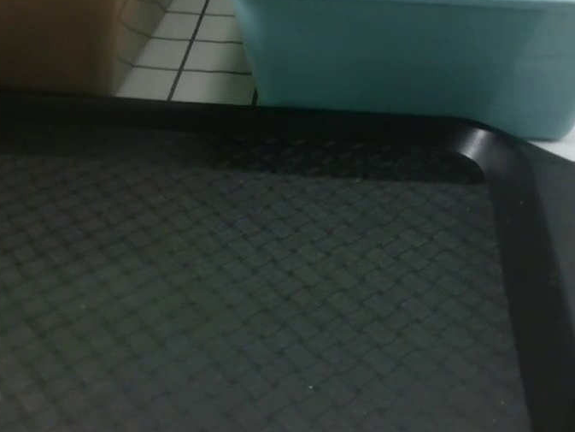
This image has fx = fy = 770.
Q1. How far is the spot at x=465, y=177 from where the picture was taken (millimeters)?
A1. 386

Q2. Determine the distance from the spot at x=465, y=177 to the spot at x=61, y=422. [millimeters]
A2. 222

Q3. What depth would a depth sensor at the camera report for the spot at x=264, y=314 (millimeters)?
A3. 312

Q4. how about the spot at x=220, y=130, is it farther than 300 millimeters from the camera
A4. yes

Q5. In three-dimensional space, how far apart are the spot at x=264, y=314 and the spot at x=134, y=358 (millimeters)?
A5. 53

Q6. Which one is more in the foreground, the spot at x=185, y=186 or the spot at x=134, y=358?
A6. spot at x=134, y=358

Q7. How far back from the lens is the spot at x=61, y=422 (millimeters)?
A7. 272

